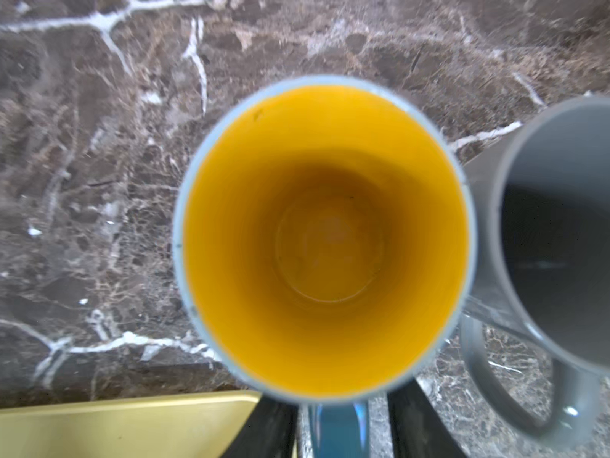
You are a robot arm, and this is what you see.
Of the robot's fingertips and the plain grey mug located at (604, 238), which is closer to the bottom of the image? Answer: the robot's fingertips
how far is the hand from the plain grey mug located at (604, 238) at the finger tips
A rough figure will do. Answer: 5 in
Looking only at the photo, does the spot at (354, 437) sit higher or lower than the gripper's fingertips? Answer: lower
